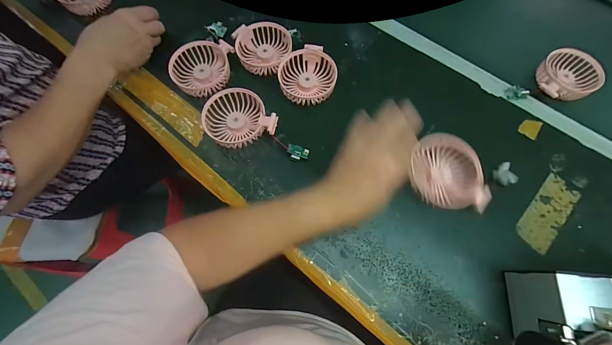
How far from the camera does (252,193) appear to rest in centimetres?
37.6

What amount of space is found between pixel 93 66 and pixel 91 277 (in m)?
0.303

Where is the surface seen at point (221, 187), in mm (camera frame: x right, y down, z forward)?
(-120, 22, 377)

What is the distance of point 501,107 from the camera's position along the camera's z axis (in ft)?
1.353

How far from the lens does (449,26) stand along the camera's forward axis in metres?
0.876

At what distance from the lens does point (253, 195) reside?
14.80 inches

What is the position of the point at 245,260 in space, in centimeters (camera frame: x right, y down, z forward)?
(-7.5, 11.0, 33.3)

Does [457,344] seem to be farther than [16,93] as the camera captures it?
No

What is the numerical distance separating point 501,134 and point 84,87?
1.984ft

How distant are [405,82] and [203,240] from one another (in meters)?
0.391

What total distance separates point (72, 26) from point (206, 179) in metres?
0.409

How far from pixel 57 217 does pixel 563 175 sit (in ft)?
2.823

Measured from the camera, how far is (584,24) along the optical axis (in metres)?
0.651

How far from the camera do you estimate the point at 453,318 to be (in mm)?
319

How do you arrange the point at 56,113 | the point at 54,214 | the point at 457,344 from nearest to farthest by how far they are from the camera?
the point at 457,344, the point at 56,113, the point at 54,214

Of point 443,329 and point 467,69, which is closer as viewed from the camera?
point 443,329

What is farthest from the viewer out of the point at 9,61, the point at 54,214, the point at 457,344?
the point at 54,214

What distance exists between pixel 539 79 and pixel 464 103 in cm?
15.1

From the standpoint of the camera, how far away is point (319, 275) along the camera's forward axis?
0.338m

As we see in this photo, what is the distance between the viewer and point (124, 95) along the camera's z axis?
0.426 meters

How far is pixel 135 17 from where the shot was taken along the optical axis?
38.9 cm

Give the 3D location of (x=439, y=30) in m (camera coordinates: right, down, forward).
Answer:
(0.449, -0.477, 0.893)
